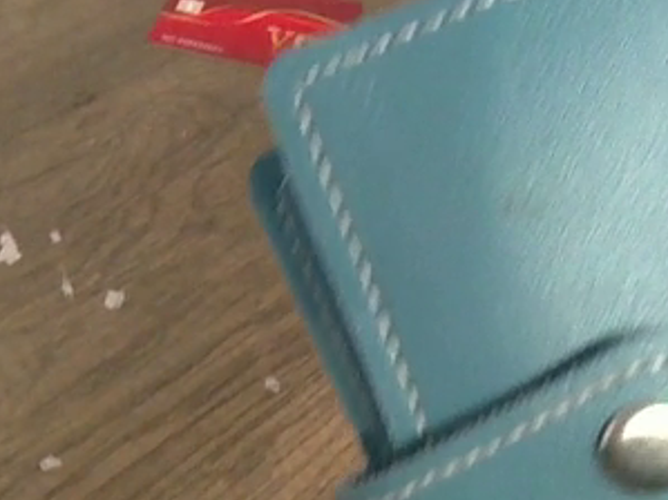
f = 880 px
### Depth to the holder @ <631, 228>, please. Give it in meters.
0.09

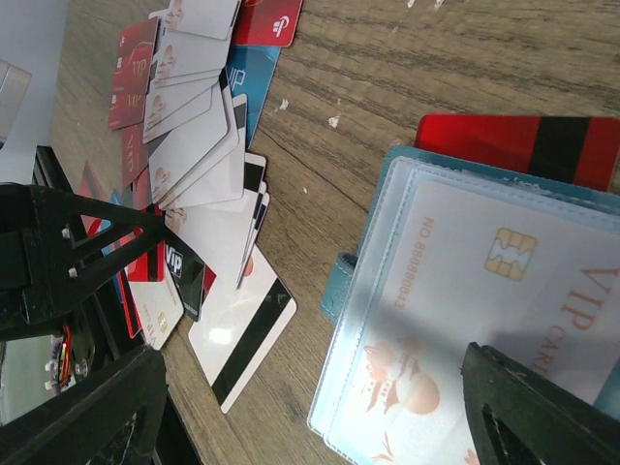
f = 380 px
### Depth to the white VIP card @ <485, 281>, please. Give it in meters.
0.09

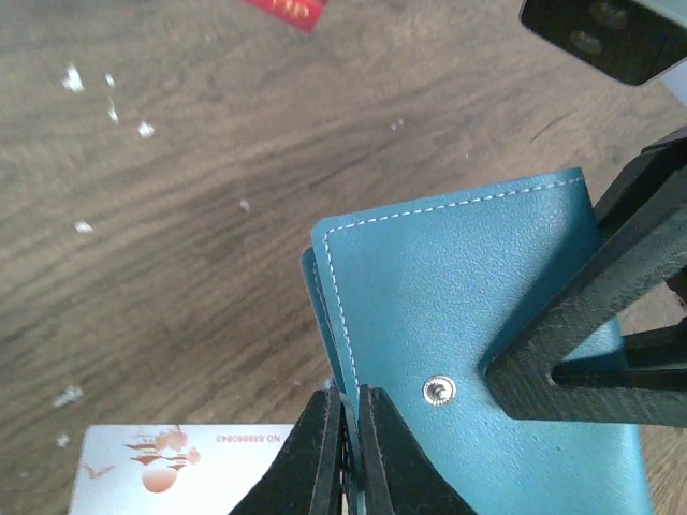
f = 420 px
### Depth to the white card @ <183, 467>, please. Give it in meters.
0.17

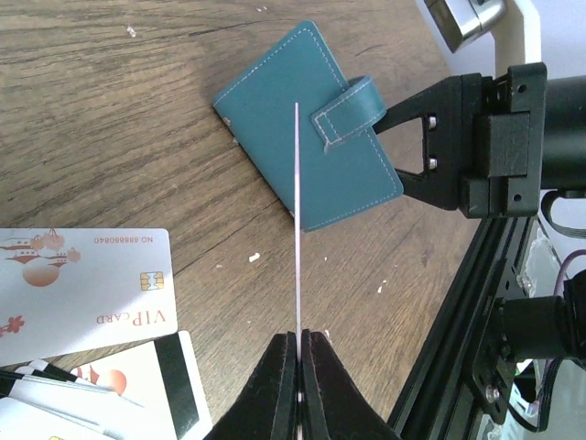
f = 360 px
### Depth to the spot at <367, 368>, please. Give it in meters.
0.26

